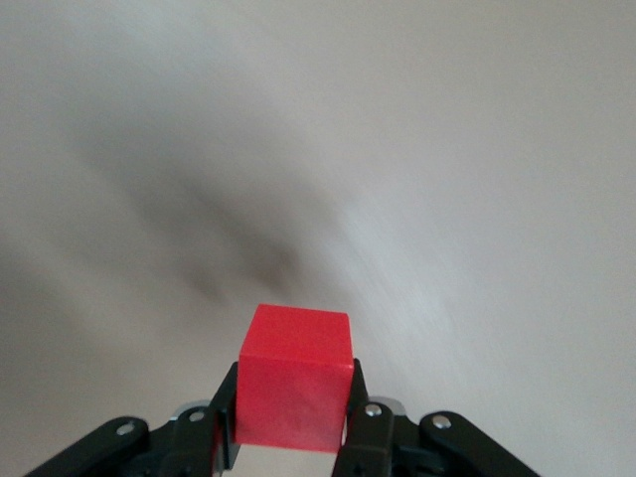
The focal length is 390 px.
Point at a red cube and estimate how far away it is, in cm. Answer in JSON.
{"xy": [296, 355], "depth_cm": 12.1}
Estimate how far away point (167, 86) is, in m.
0.230
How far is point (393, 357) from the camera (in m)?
0.243
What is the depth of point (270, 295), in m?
0.239
